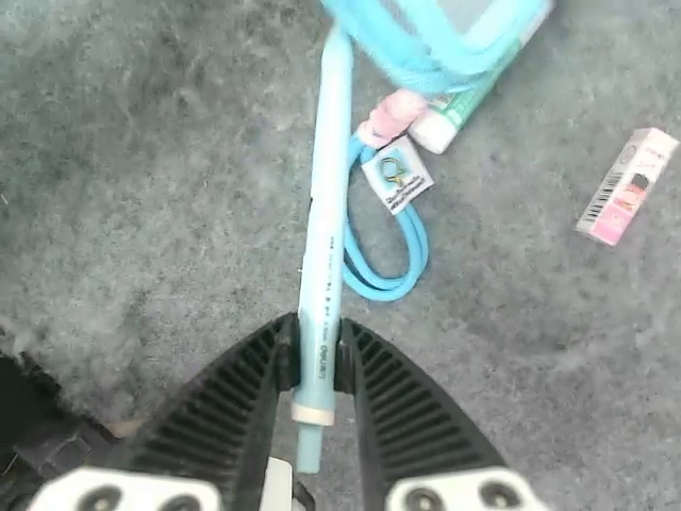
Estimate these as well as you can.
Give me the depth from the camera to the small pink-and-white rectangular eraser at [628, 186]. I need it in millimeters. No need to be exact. 237 mm.
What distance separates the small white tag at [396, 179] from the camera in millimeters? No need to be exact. 231 mm.
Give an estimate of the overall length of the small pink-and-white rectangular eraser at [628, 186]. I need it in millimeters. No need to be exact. 59 mm.
